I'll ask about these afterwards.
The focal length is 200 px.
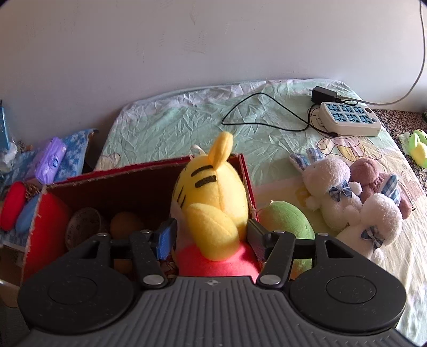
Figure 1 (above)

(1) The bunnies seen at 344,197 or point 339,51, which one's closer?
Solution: The bunnies seen at 344,197
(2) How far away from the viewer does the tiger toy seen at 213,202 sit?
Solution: Approx. 12.4 cm
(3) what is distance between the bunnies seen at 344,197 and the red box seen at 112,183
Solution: Approx. 32.6 cm
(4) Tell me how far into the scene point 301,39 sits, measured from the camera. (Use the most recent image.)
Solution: Approx. 43.8 cm
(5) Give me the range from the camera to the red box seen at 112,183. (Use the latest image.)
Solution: Approx. 22.5 cm
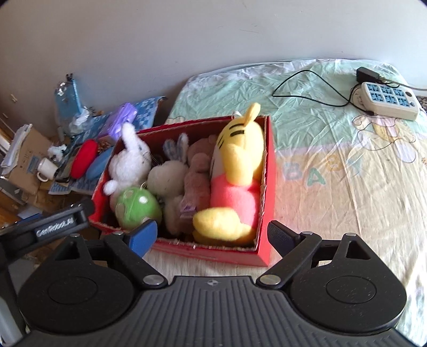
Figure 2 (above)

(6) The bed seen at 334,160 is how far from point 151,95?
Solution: Approx. 74.1 cm
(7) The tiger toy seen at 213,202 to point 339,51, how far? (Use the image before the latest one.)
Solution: Approx. 66.2 cm
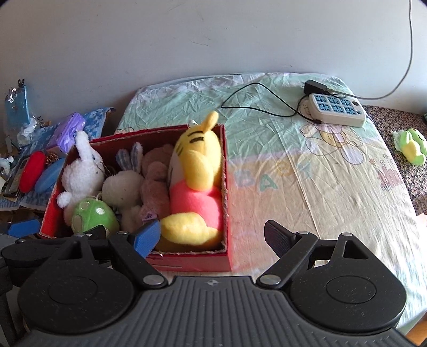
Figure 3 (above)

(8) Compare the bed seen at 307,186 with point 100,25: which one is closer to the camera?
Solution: The bed seen at 307,186
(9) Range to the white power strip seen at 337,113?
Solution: Approx. 41.8 cm
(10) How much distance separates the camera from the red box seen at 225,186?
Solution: Approx. 22.8 cm
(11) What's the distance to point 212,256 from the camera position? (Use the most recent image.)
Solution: Approx. 18.6 cm
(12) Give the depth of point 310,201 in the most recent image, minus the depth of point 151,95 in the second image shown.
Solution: -44.8 cm
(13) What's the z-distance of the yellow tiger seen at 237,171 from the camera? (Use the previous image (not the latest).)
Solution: Approx. 20.7 cm
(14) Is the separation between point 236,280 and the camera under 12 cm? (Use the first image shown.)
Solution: Yes
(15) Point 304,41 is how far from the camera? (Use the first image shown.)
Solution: Approx. 44.4 cm
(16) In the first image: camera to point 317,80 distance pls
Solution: Approx. 52.1 cm
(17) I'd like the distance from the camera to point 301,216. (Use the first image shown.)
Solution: Approx. 22.0 cm
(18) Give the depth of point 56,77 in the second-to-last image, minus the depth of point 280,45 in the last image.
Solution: 19.4 cm
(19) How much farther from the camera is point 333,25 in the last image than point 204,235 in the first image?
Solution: 31.0 cm
